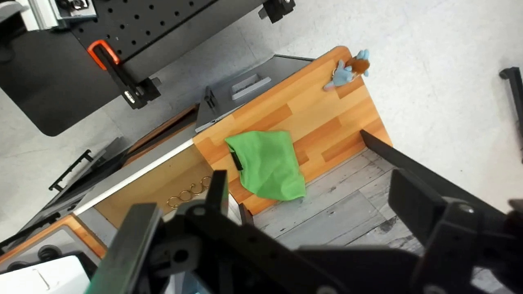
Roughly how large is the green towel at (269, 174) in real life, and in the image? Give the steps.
Actual size ≈ 16.3 cm
Endpoints: (255, 131), (277, 199)
Apparent size = √((277 - 255)² + (199 - 131)²) = 71 px
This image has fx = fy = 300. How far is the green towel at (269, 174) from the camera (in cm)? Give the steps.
Distance = focal length · actual size / apparent size = 300 · 16.3 / 71 = 68.9 cm
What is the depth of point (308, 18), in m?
1.127
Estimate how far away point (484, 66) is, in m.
1.250
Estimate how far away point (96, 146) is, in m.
1.217
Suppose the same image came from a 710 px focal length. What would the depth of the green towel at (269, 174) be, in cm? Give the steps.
Distance = focal length · actual size / apparent size = 710 · 16.3 / 71 = 163.0 cm
